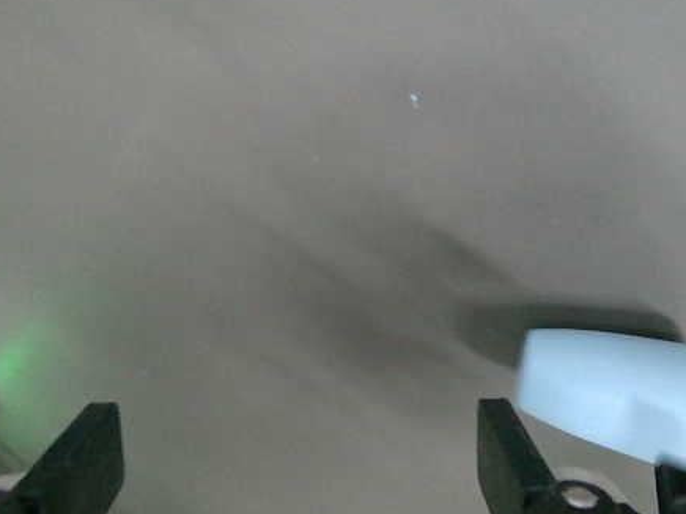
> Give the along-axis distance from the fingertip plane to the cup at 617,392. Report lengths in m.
0.201
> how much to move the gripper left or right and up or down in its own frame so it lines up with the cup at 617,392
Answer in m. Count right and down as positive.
(0.179, 0.067)
